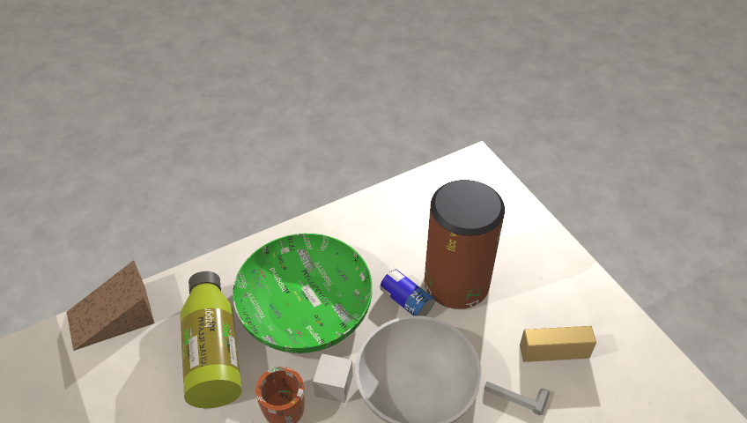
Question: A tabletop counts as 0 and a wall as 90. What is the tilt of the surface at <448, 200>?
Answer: 0°.

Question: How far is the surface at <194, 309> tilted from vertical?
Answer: 70°.

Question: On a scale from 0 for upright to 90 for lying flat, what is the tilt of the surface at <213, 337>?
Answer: 73°.

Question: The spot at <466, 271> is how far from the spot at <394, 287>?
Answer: 7.9 cm.

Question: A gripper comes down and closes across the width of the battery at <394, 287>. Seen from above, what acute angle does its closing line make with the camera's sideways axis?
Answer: 45°.

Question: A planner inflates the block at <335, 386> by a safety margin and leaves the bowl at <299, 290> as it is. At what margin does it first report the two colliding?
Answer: 0.6 cm.

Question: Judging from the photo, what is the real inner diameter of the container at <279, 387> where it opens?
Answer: 3.3 cm.

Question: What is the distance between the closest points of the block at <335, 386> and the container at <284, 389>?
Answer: 0.9 cm.

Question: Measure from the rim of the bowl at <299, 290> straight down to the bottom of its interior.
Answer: 3.1 cm.

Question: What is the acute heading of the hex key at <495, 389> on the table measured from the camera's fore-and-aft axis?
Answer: 64°.

